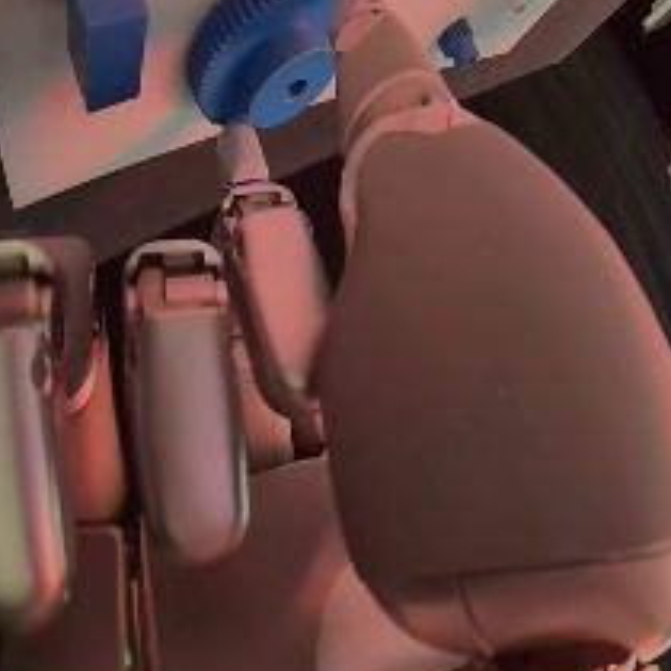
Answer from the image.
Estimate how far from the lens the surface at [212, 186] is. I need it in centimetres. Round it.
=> Its depth is about 23 cm.
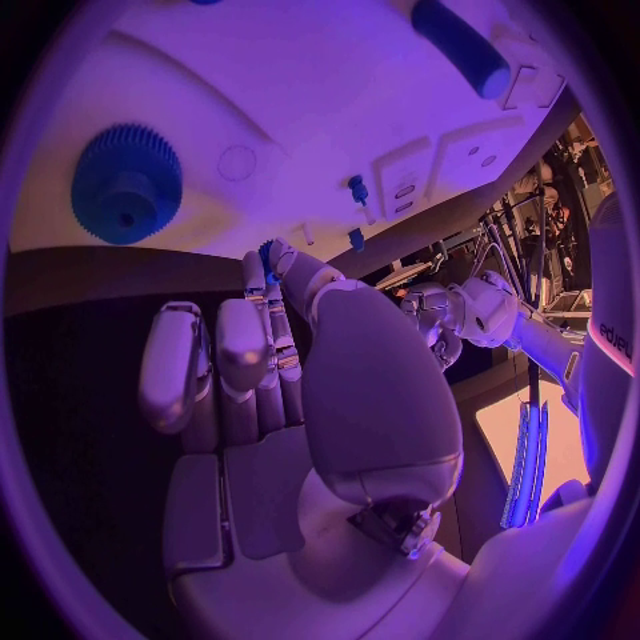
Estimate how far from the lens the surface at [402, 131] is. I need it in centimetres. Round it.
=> Its depth is about 9 cm.
